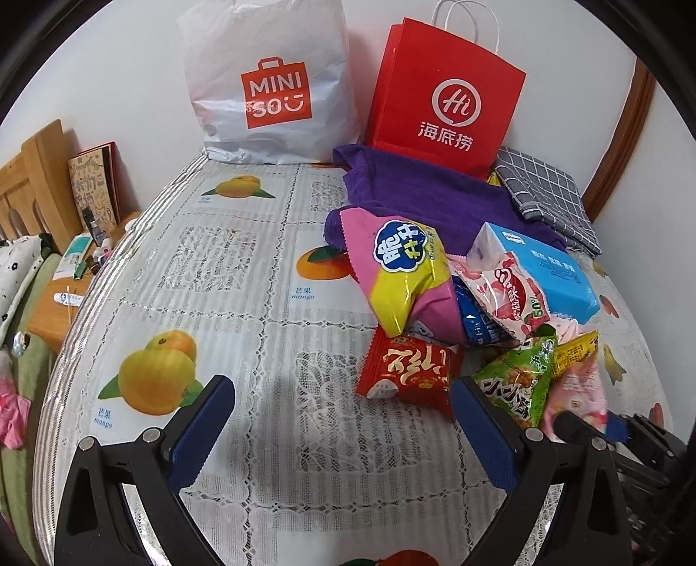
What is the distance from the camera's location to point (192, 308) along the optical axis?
174 millimetres

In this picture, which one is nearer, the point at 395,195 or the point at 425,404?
the point at 425,404

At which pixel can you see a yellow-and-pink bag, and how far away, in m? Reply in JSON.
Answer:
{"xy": [400, 270], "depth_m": 0.160}

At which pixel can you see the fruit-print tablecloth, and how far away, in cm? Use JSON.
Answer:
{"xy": [226, 279], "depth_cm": 19.8}

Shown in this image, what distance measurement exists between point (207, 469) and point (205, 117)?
1.368 feet

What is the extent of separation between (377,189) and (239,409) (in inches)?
12.44

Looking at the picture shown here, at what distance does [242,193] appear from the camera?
281 mm

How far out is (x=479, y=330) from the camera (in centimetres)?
16.5

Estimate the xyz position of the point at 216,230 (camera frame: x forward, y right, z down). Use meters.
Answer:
(0.231, -0.123, -0.069)

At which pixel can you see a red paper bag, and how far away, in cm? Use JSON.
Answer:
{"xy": [444, 92], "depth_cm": 29.0}

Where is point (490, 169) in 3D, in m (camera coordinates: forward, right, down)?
(0.425, 0.293, -0.265)

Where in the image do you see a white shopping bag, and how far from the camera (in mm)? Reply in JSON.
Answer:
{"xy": [270, 83], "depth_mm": 256}

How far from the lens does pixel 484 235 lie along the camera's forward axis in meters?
0.230

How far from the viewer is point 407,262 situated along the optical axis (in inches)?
6.27

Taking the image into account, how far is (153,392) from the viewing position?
0.126m

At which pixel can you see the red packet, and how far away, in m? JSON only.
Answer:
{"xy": [409, 370], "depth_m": 0.150}

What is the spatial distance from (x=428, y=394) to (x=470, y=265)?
0.160 metres

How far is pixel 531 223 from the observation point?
0.366 metres

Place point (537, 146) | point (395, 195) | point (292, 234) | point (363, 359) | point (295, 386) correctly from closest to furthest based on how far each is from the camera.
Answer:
1. point (295, 386)
2. point (363, 359)
3. point (292, 234)
4. point (395, 195)
5. point (537, 146)

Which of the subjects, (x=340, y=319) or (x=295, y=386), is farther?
(x=340, y=319)

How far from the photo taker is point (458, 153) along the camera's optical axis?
37.2 cm

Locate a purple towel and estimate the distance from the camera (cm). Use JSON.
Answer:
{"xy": [413, 192], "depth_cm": 35.6}

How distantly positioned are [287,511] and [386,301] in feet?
0.438
